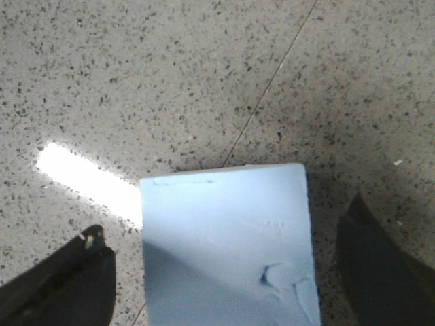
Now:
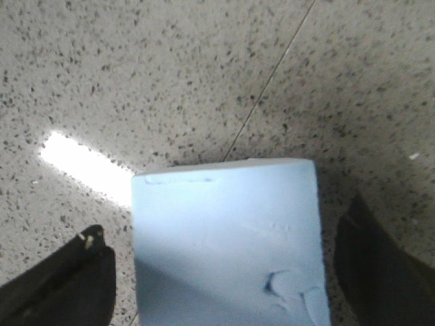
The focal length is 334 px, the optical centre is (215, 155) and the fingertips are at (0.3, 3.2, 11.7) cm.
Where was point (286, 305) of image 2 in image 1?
[280, 295]
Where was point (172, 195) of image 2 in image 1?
[178, 195]
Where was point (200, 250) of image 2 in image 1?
[203, 244]
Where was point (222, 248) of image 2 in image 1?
[223, 243]
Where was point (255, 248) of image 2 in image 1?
[252, 243]
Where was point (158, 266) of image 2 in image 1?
[164, 260]
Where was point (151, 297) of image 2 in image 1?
[157, 287]
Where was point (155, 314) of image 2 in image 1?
[161, 303]
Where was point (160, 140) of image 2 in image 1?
[163, 147]
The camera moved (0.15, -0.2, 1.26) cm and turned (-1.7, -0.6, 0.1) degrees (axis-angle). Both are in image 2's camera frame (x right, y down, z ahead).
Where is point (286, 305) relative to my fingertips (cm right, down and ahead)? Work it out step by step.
In image 1: (280, 295)
Lens distortion: small
Corrected for the turn = (280, 295) rotated by (1.7, 0.6, -0.1) degrees = (283, 284)
Parallax in y = 284 − 305 = -21 px
Pixels from centre = 284 − 155 = 129 px
Depth = (focal length × move down − pixels from centre × move ahead) ÷ parallax = (334 × (-0.2) − 129 × 1.26) ÷ (-21) = (-66.8 − 162.54) ÷ (-21) = -229.34 ÷ (-21) = 10.9 cm
Right of the camera = (x − centre x) × depth ÷ focal length = (286 − 215) × 10.9 ÷ 334 = 2.3 cm
Down from the camera = (y − centre y) × depth ÷ focal length = (305 − 155) × 10.9 ÷ 334 = 4.9 cm
From the fingertips = (right, down, depth) − fingertips = (2.3, 4.9, 10.9) − (0.3, 3.2, 11.7) = (2.0, 1.7, -0.8) cm
Between the fingers? maybe
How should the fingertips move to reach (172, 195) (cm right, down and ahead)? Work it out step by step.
In image 1: (178, 195)
Lens distortion: small, but the point shifts too little to triangulate reliably
Estimated depth ≈ 10.9 cm
Right of the camera = (x − centre x) × depth ÷ focal length = (172 − 215) × 10.9 ÷ 334 = -1.4 cm
Down from the camera = (y − centre y) × depth ÷ focal length = (195 − 155) × 10.9 ÷ 334 = 1.3 cm
From the fingertips = (right, down, depth) − fingertips = (-1.4, 1.3, 10.9) − (0.3, 3.2, 11.7) = (-1.7, -1.9, -0.8) cm
Between the fingers? no
